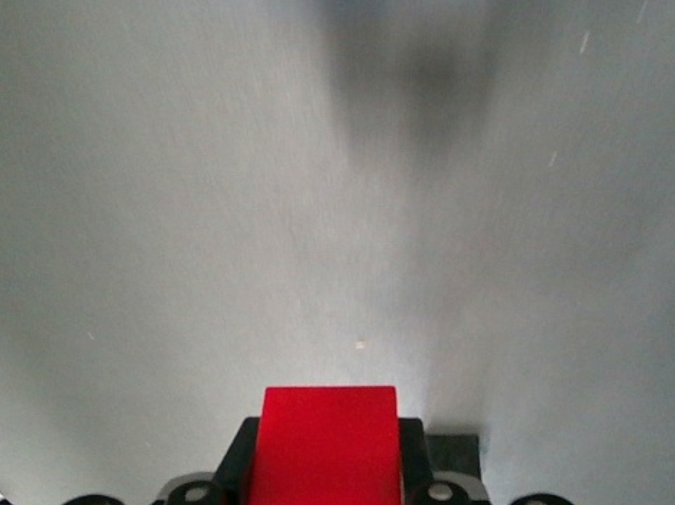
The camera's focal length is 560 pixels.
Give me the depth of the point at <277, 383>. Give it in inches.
The z-distance from the camera to the point at <277, 383> is 12.1 in.
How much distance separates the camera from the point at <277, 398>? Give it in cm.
Measured from the camera, the point at <277, 398> is 13.8 cm away.
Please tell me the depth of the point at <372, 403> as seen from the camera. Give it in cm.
The point at <372, 403> has a depth from the camera of 13.6 cm.
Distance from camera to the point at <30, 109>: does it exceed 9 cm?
Yes.
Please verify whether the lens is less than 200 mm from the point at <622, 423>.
No.
